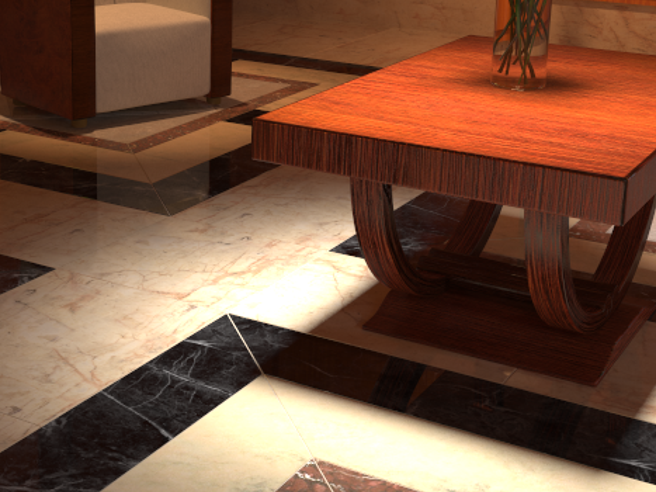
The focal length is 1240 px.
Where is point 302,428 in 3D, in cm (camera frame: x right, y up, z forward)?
(-5, -34, 237)

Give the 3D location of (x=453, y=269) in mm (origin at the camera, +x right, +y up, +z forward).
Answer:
(284, -51, 2910)

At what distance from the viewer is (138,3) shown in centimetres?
473

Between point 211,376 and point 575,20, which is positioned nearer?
point 211,376

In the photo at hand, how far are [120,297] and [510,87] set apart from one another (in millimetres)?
1020

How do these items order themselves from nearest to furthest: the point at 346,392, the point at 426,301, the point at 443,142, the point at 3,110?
the point at 443,142 < the point at 346,392 < the point at 426,301 < the point at 3,110

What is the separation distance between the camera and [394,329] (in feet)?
9.19

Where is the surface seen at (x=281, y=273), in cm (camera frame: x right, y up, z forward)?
(-12, -7, 313)

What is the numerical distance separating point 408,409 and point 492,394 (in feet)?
0.63

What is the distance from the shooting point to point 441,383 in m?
2.59

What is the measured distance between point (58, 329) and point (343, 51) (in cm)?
348

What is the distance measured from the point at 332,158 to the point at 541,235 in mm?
415

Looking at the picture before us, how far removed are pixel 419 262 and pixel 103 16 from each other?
2.01m

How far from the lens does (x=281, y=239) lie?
3363 millimetres

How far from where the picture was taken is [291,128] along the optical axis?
238cm

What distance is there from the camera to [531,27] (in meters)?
2.68

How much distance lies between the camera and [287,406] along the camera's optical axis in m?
2.45

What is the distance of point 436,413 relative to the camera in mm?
2457

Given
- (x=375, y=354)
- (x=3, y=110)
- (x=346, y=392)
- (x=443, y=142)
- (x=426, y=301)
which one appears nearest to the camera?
(x=443, y=142)

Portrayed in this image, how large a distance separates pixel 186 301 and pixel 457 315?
0.62 meters

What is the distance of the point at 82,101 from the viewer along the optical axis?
4.32 meters

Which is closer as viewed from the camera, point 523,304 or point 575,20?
point 523,304

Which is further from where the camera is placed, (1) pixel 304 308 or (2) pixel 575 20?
(2) pixel 575 20
